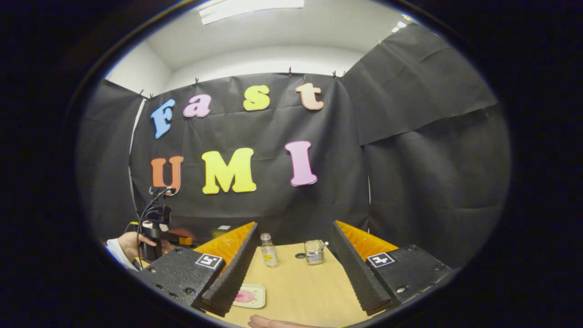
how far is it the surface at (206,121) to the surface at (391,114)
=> around 119.2 cm
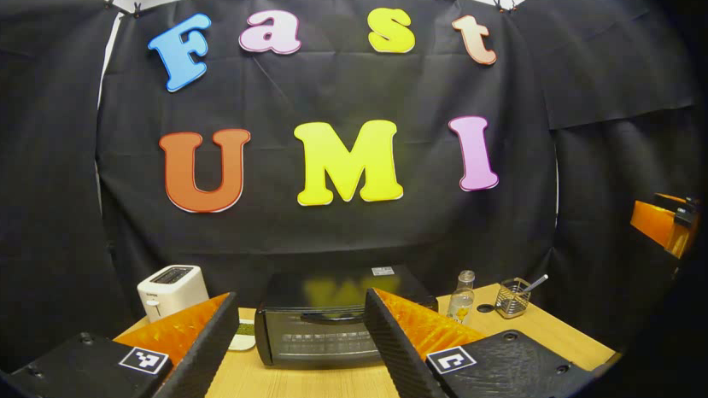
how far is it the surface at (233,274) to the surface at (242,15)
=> around 100.2 cm
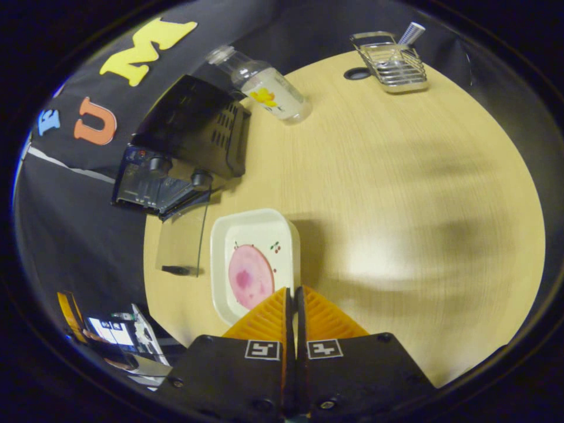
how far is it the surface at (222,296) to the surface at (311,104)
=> around 36.1 cm
